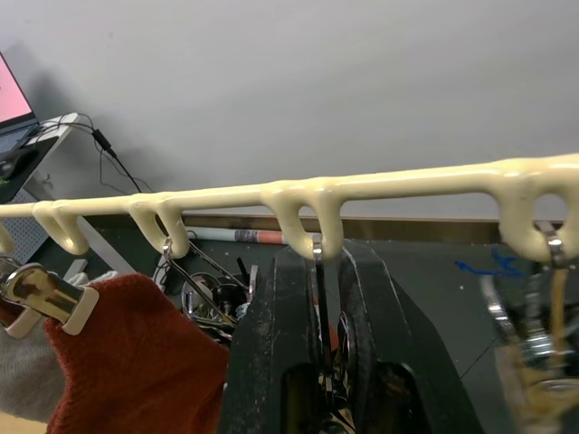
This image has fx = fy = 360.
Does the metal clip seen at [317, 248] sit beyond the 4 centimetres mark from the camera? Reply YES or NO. YES.
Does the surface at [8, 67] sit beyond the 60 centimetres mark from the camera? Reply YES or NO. YES.
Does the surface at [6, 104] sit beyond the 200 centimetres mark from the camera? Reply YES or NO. NO.
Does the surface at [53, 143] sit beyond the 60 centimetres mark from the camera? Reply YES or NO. YES.
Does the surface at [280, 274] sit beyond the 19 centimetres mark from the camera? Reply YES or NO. NO.
